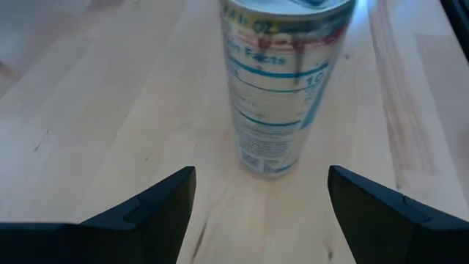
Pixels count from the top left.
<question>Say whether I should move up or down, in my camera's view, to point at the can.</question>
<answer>Up.</answer>
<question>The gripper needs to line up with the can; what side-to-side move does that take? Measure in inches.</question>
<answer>0.3 in right.</answer>
